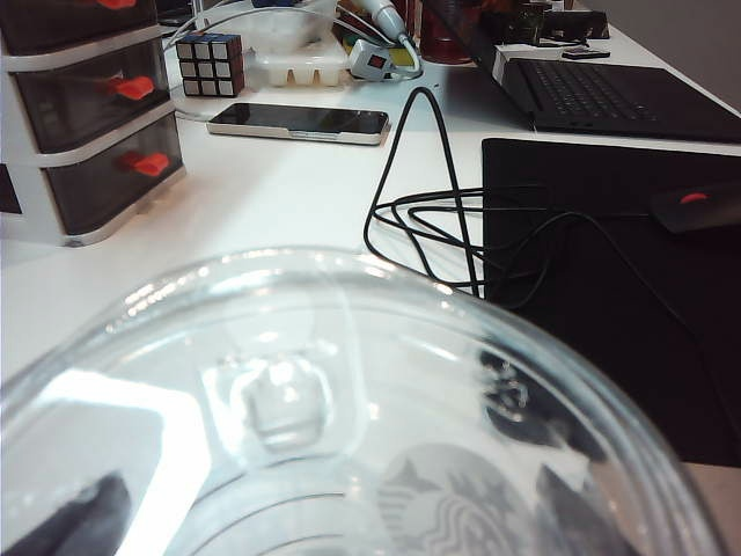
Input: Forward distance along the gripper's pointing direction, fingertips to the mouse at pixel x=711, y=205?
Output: 9.7 inches
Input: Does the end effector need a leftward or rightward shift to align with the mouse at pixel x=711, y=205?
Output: right
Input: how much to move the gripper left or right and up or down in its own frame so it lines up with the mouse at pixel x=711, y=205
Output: 8.3 inches right and 1.5 inches down
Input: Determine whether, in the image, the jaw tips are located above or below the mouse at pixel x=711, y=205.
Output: below
